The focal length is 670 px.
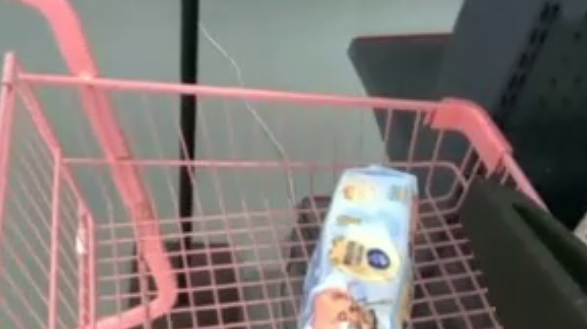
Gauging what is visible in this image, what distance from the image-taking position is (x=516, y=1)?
67.2 cm

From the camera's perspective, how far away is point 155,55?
6.151 feet

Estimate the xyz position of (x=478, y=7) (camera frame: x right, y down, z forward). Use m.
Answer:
(0.175, -0.152, 0.721)

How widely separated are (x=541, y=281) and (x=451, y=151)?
0.682 m

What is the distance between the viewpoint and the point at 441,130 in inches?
30.66

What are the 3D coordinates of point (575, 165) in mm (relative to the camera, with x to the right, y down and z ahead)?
(302, 5, 811)

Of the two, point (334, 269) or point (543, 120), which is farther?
point (543, 120)

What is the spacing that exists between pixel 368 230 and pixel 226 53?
4.568ft

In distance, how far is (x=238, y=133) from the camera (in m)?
1.651

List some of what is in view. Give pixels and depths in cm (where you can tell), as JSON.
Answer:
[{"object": "cart", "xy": [39, 114]}, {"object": "pack", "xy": [356, 307], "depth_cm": 51.5}]

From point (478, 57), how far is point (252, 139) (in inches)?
38.13

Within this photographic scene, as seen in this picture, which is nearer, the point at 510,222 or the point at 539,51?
the point at 510,222

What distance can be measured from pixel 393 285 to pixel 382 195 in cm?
9.2

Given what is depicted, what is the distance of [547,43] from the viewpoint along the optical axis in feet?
2.225

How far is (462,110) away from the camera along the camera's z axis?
0.680 m

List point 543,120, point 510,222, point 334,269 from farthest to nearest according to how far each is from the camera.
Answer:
point 543,120
point 334,269
point 510,222

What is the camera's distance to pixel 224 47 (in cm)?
191.2

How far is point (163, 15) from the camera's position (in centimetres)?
202.1
